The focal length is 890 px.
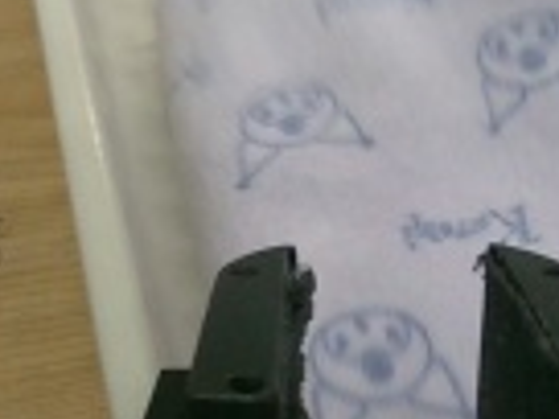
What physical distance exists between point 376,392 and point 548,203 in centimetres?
5.7

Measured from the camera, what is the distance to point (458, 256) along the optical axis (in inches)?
6.48

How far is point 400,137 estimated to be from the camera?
0.182 m

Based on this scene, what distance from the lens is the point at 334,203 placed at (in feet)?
0.568

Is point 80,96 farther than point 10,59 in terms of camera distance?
No

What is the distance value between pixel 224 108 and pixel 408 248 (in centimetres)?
5.3

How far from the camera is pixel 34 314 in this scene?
19.0cm

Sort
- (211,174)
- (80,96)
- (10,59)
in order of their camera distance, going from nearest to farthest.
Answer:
(80,96) → (211,174) → (10,59)

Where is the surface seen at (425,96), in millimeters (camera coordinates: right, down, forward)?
(30, -23, 186)

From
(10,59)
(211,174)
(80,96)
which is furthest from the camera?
(10,59)

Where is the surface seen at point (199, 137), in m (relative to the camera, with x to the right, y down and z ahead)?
(-0.017, -0.015, 0.190)

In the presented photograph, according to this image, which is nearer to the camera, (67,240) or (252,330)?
(252,330)

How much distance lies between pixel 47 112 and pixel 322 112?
3.01 inches

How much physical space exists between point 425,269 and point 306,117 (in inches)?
1.71

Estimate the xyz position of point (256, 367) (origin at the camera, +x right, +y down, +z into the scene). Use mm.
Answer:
(-2, 14, 79)

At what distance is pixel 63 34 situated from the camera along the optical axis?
0.409 ft

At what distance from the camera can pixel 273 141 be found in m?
0.183

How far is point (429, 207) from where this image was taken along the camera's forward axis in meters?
0.172

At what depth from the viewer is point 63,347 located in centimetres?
18.5

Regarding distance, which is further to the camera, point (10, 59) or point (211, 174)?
point (10, 59)

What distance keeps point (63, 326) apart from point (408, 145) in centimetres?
8.1

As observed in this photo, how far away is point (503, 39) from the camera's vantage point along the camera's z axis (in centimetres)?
18.9

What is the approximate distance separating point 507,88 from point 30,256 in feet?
0.358
